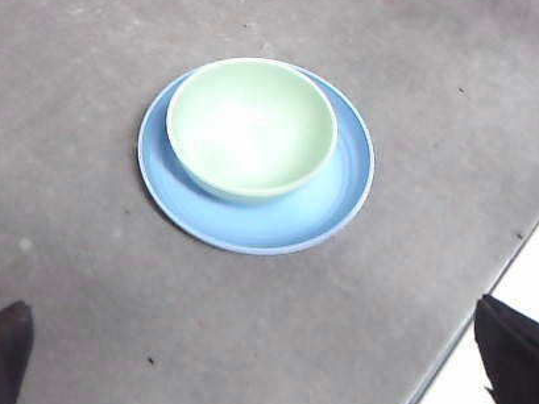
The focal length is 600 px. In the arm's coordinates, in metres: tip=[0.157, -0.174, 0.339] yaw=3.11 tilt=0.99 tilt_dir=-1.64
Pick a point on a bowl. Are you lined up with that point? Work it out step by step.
Bowl: pixel (249, 125)
Spot straight below the gripper: below the image
Offset right in the image ≈ 0.010 m
Offset up in the image ≈ 0.301 m
Image right, in the arm's axes = (cos(yaw), sin(yaw)) = (cos(3.11), sin(3.11)) = (-1.000, 0.032)
Image up, in the arm's axes = (-sin(yaw), cos(yaw)) = (-0.032, -1.000)
Move = offset right · image right + offset up · image up = 0.010 · (-1.000, 0.032) + 0.301 · (-0.032, -1.000) = (-0.020, -0.301) m
Target = tip + move = (0.157, -0.174) + (-0.020, -0.301) = (0.137, -0.475) m
Length of the move = √((-0.020)² + (-0.301)²) = 0.302 m
Lined up (within 0.02 m)? 0.302 ≥ 0.02, so no
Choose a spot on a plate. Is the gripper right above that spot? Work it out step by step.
Plate: pixel (339, 200)
Spot straight below the gripper: below the image
Offset right in the image ≈ 0.087 m
Offset up in the image ≈ 0.227 m
Image right, in the arm's axes = (cos(yaw), sin(yaw)) = (cos(3.11), sin(3.11)) = (-1.000, 0.032)
Image up, in the arm's axes = (-sin(yaw), cos(yaw)) = (-0.032, -1.000)
Move = offset right · image right + offset up · image up = 0.087 · (-1.000, 0.032) + 0.227 · (-0.032, -1.000) = (-0.094, -0.224) m
Target = tip + move = (0.157, -0.174) + (-0.094, -0.224) = (0.063, -0.398) m
Length of the move = √((-0.094)² + (-0.224)²) = 0.243 m
Lined up (within 0.02 m)? 0.243 ≥ 0.02, so no
